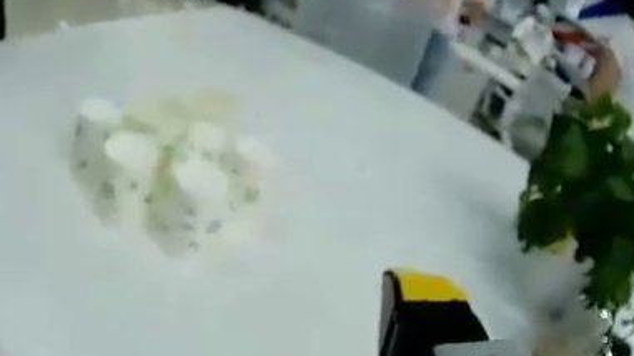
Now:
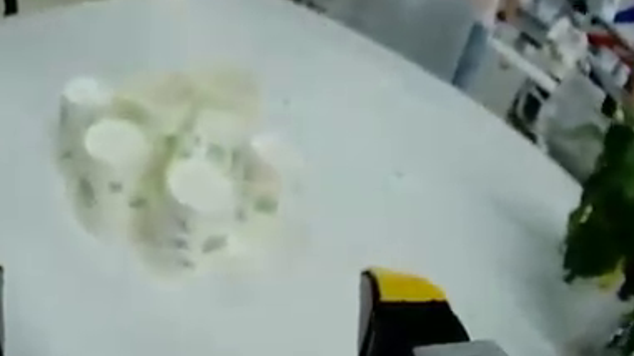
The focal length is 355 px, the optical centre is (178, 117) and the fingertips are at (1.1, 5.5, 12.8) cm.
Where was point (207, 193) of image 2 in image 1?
[211, 183]
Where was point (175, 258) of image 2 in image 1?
[183, 241]
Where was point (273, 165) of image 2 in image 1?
[257, 164]
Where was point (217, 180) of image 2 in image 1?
[214, 176]
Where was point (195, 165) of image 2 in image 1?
[196, 165]
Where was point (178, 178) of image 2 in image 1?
[186, 175]
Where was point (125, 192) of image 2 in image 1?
[140, 190]
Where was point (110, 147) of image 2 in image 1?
[128, 153]
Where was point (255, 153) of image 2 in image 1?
[240, 156]
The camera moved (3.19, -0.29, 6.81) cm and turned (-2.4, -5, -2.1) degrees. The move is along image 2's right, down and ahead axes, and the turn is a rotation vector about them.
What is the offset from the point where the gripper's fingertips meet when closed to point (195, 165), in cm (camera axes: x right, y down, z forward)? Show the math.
In image 1: (196, 165)
Lens distortion: small
Corrected for the turn = (196, 165) rotated by (2.4, 5, 2.1) degrees = (226, 151)
Parallax in x = 226 − 195 = 31 px
Pixels from centre = 226 − 178 = 48 px
Depth = (focal length × move right − pixels from centre × move ahead) / parallax = (355 × 3.19 − 48 × 6.81) / 31 = (1132.45 − 326.88) / 31 = 805.57 / 31 = 26.0 cm
Right of the camera = (x − centre x) × depth / focal length = (195 − 178) × 26.0 / 355 = 1.2 cm
Down from the camera = (y − centre y) × depth / focal length = (165 − 117) × 26.0 / 355 = 3.5 cm
Offset = (right, down, depth) − fingertips = (1.2, 3.5, 26.0) − (1.1, 5.5, 12.8) = (0.1, -2.0, 13.2) cm
Would the fingertips close on that exact spot? no
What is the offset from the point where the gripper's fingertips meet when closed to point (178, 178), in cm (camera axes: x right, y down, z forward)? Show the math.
In image 1: (186, 175)
Lens distortion: small
Corrected for the turn = (186, 175) rotated by (2.4, 5, 2.1) degrees = (215, 161)
Parallax in x = 215 − 178 = 37 px
Pixels from centre = 215 − 178 = 37 px
Depth = (focal length × move right − pixels from centre × move ahead) / parallax = (355 × 3.19 − 37 × 6.81) / 37 = (1132.45 − 251.97) / 37 = 880.48 / 37 = 23.8 cm
Right of the camera = (x − centre x) × depth / focal length = (178 − 178) × 23.8 / 355 = 0.0 cm
Down from the camera = (y − centre y) × depth / focal length = (178 − 117) × 23.8 / 355 = 4.1 cm
Offset = (right, down, depth) − fingertips = (0.0, 4.1, 23.8) − (1.1, 5.5, 12.8) = (-1.1, -1.4, 11.0) cm
Would the fingertips close on that exact spot? no
